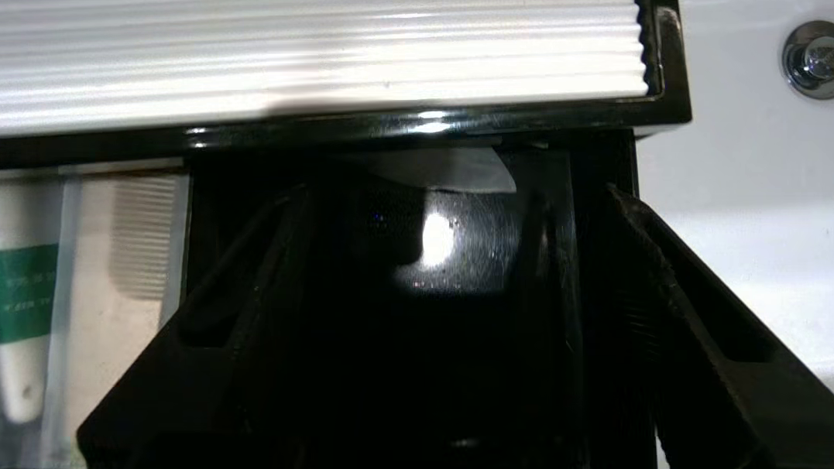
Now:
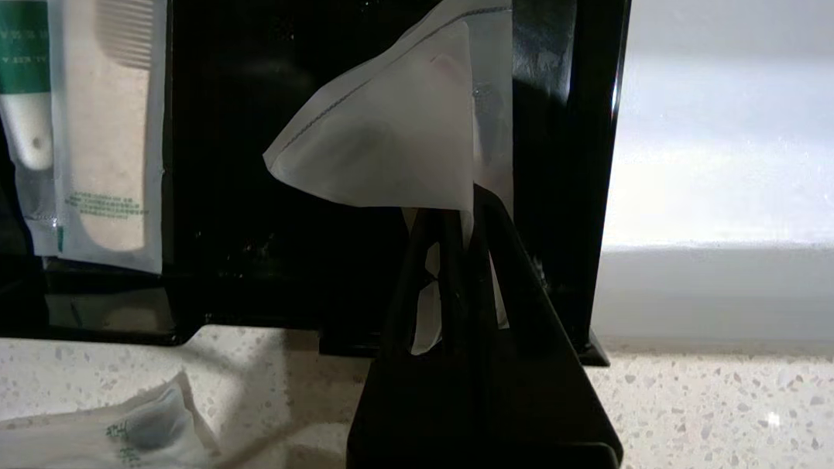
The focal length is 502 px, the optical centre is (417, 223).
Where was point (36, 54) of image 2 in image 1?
[41, 297]
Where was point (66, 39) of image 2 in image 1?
[74, 279]
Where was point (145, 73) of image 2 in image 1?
[157, 304]
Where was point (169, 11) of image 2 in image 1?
[186, 242]
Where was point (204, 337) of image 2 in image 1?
out of view
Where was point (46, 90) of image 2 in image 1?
[46, 332]
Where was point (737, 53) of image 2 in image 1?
[682, 210]
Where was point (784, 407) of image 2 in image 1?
out of view
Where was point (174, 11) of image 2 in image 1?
[190, 241]
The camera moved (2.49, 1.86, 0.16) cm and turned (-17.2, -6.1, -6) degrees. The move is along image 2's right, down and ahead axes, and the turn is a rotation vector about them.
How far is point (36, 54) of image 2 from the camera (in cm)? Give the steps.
Match in image 1: (41, 297)
Lens distortion: small
With the camera's turn undone = (41, 297) rotated by (17.2, 6.1, 6) degrees = (117, 110)
Shift in x = 117 - 36 = 81 px
Pixels from centre = 117 - 417 = -300 px
Depth = (focal length * move right - pixels from centre * move ahead) / shift = (502 * 2.49 - (-300) * 0.16) / 81 = (1249.98 - (-48)) / 81 = 1297.98 / 81 = 16.0 cm
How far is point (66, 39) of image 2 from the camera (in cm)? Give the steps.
Match in image 1: (74, 279)
Lens distortion: small
With the camera's turn undone = (74, 279) rotated by (17.2, 6.1, 6) degrees = (145, 96)
Shift in x = 145 - 66 = 79 px
Pixels from centre = 145 - 417 = -272 px
Depth = (focal length * move right - pixels from centre * move ahead) / shift = (502 * 2.49 - (-272) * 0.16) / 79 = (1249.98 - (-43.52)) / 79 = 1293.5 / 79 = 16.4 cm
